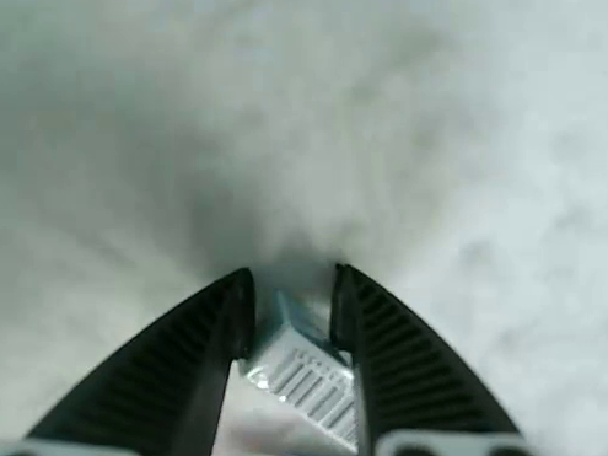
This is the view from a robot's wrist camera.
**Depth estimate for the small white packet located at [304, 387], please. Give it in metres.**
0.137 m

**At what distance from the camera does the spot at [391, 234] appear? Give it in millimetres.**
142 mm

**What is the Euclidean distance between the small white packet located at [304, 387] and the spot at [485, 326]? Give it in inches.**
2.1 in

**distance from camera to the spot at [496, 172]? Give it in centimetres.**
13.8 cm

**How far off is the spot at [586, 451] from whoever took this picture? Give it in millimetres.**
169 mm

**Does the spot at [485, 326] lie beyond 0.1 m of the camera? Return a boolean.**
true

